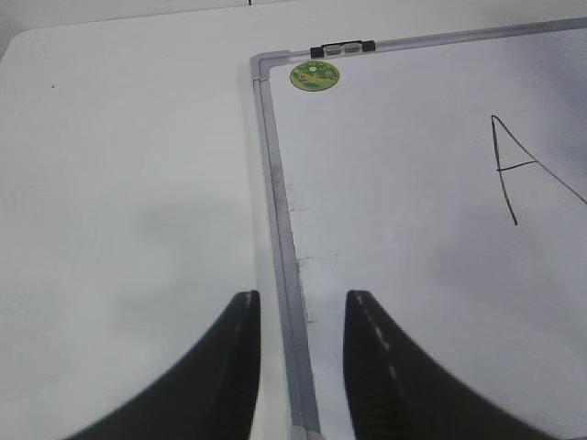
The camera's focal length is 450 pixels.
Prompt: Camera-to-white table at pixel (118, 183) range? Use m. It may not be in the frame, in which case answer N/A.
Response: 0.433

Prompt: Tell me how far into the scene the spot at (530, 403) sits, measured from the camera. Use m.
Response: 0.286

